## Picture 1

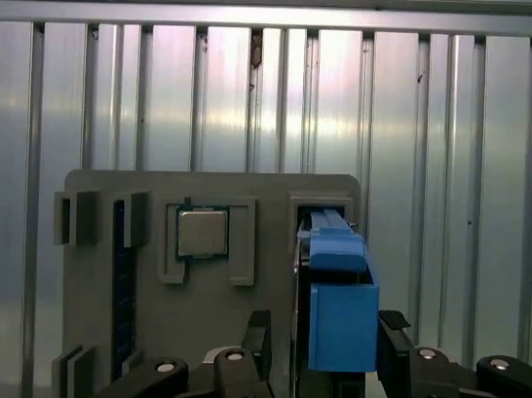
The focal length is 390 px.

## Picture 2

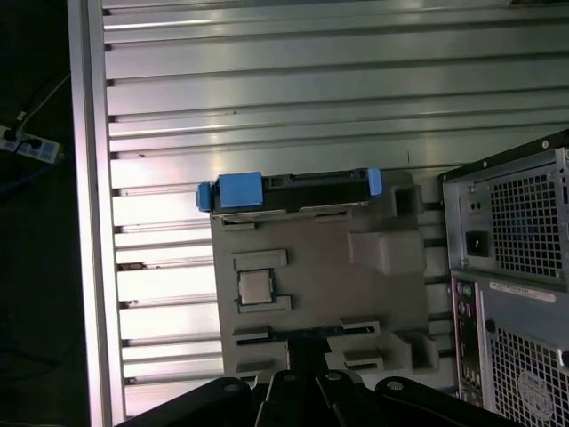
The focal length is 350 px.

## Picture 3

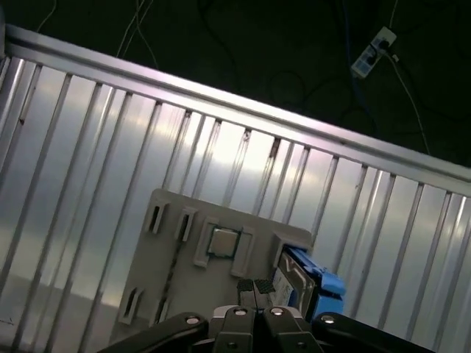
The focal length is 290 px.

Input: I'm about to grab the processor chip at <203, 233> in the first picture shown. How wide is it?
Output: It's about 3.3cm across.
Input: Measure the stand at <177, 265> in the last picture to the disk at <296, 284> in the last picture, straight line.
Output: Around 16.4cm.
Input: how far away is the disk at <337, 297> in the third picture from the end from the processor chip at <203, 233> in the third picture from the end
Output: Roughly 16.3cm in a straight line.
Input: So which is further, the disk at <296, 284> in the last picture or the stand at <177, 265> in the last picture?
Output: The stand, it's more distant.
